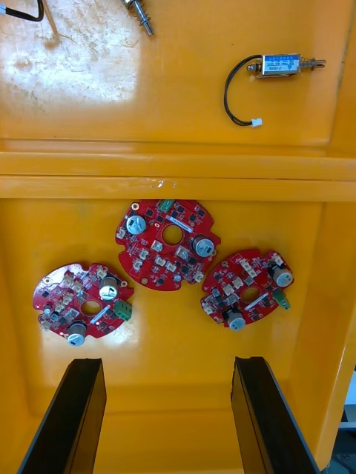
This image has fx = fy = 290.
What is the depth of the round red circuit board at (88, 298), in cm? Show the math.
True span ≈ 9.1 cm
Edge pixels: (38, 317), (126, 285)
Span in pixels = √((126 - 38)² + (317 - 285)²) = 94 px
Depth = focal length · true span / span in pixels = 290 · 9.1 / 94 = 28.1 cm
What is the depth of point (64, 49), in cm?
21.9
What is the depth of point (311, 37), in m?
0.226
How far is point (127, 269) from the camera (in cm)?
26.5
